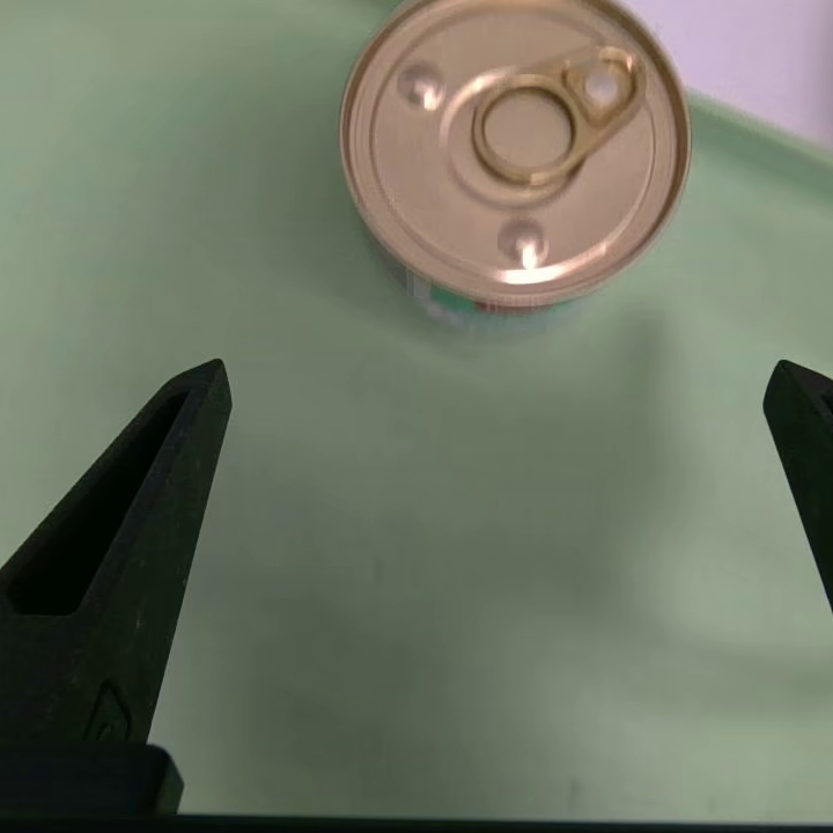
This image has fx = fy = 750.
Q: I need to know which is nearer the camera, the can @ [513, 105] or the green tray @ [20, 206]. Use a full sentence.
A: In this photo, of the can @ [513, 105] and the green tray @ [20, 206], the one closer to the camera is the can.
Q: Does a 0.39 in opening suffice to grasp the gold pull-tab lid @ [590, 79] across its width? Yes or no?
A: no
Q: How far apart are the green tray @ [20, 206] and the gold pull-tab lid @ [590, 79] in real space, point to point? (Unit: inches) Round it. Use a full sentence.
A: The distance separating the green tray @ [20, 206] and the gold pull-tab lid @ [590, 79] is roughly 5 in.
